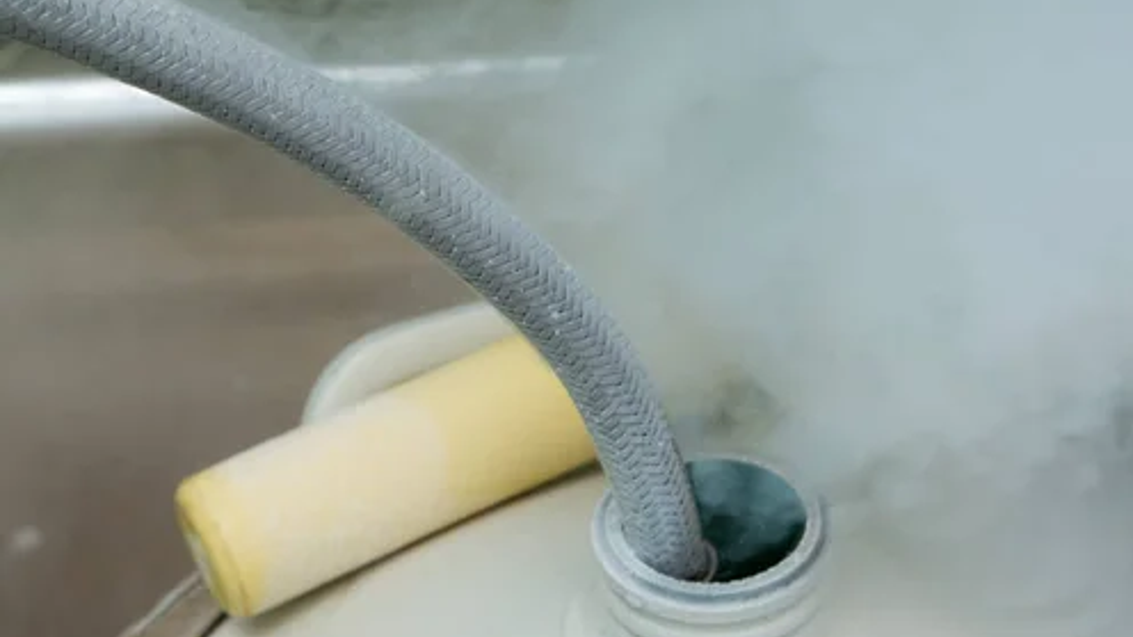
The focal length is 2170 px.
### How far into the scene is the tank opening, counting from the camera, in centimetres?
Close to 56.2 centimetres.

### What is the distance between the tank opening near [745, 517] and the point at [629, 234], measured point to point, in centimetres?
Roughly 10.2 centimetres in a straight line.

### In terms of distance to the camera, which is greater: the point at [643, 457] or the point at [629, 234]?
My answer is the point at [629, 234].

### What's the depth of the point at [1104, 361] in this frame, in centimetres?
53.9 centimetres.

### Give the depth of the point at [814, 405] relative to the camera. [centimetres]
Estimated at 58.1 centimetres.

